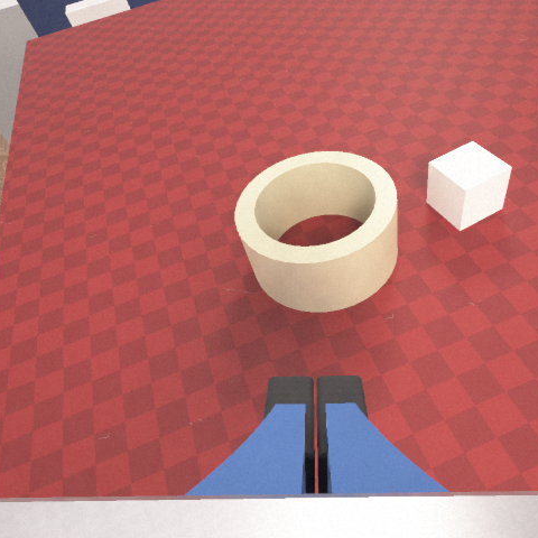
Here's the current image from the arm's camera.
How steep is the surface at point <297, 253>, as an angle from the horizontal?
~0°.
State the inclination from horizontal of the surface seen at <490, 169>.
~1°.
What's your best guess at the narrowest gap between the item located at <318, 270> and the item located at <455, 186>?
~36 millimeters.
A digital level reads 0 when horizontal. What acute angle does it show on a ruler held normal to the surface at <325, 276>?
~0°.
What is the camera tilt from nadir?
~42°.
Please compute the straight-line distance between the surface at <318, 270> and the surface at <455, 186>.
~110 millimeters.
